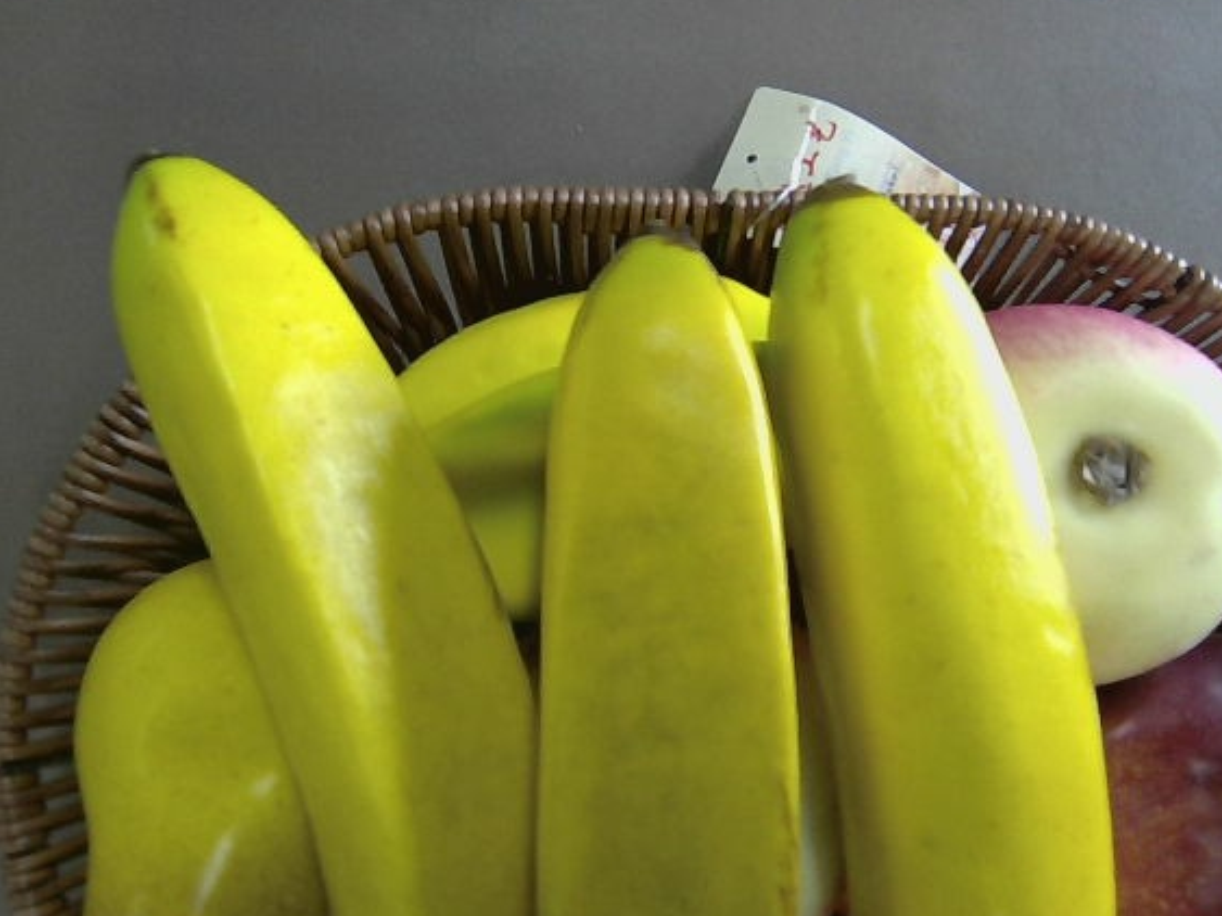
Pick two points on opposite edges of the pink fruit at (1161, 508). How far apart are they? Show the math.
Physical size ≈ 6.5 cm
Edges: (1102, 310), (1199, 636)
Size in pixels = sqrt((1199 - 1102)^2 + (636 - 310)^2) = 340 px
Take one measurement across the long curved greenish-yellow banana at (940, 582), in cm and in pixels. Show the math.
Physical size ≈ 3.9 cm
Edges: (806, 600), (1062, 567)
Size in pixels = sqrt((1062 - 806)^2 + (600 - 567)^2) = 258 px
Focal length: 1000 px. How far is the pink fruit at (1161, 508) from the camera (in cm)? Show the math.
Depth = focal length * physical size / size in pixels = 1000 * 6.5 / 340 = 19.1 cm
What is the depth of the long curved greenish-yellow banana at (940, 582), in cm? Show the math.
Depth = focal length * physical size / size in pixels = 1000 * 3.9 / 258 = 15.1 cm
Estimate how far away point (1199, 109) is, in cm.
27.1
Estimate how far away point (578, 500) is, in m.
0.148
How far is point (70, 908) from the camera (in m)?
0.204
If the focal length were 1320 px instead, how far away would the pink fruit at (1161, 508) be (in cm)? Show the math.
Depth = focal length * physical size / size in pixels = 1320 * 6.5 / 340 = 25.2 cm
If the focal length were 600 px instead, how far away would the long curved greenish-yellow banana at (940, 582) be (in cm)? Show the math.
Depth = focal length * physical size / size in pixels = 600 * 3.9 / 258 = 9.1 cm
